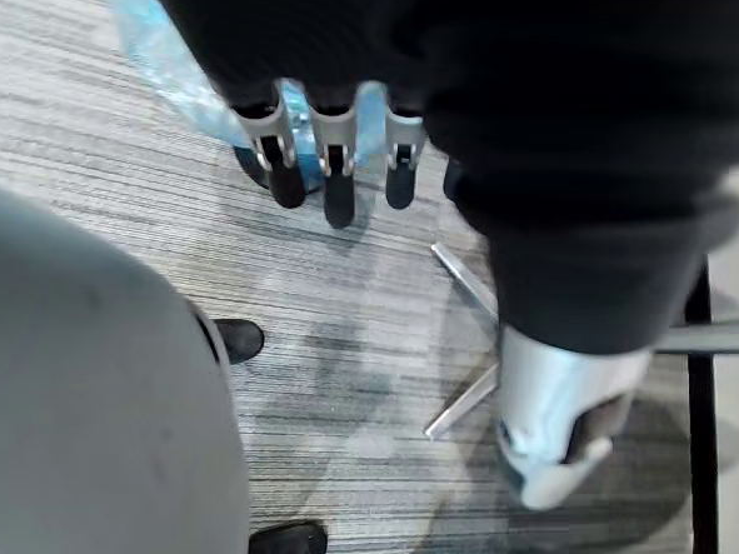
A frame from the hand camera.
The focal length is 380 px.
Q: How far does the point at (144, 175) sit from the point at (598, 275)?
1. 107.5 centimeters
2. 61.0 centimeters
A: 2
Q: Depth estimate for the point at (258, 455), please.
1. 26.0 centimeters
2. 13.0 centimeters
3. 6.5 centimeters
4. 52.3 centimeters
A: 4
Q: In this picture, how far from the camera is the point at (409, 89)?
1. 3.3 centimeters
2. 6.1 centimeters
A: 2
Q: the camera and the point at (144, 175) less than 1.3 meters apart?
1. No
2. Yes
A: 2
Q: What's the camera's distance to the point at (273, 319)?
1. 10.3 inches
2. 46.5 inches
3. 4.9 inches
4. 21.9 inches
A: 4
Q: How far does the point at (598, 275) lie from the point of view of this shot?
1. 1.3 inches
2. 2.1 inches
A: 2
